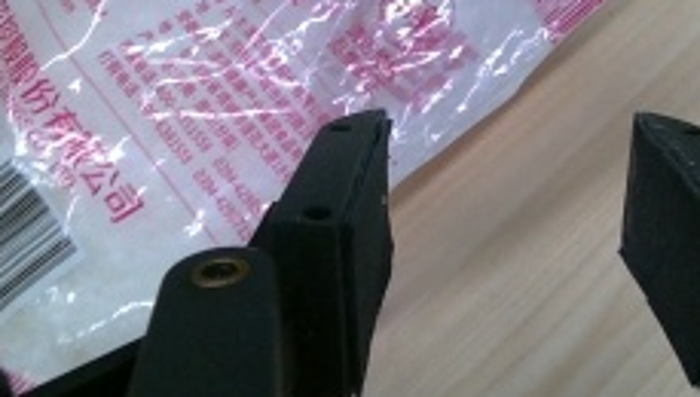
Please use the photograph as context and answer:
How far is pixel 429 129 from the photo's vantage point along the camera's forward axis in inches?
6.30

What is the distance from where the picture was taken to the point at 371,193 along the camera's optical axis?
94 millimetres

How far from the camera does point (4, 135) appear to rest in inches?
6.72

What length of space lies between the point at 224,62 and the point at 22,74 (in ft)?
0.154

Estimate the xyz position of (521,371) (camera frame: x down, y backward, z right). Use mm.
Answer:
(42, -158, 42)

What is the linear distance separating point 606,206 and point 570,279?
0.98 inches

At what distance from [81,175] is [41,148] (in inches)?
0.48

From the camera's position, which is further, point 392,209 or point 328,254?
point 392,209

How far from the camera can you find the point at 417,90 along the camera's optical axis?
16.4cm

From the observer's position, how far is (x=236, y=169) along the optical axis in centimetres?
16.5

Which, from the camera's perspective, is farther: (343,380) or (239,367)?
(343,380)

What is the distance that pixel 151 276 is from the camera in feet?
0.521

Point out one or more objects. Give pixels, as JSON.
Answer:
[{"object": "crinkled pink-and-clear packet", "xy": [261, 62]}]

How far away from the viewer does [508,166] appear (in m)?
0.186

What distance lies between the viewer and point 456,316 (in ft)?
0.548

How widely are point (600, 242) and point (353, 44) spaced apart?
0.084 meters

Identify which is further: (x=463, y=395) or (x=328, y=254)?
(x=463, y=395)

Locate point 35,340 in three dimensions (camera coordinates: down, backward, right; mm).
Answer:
(31, -159, -67)
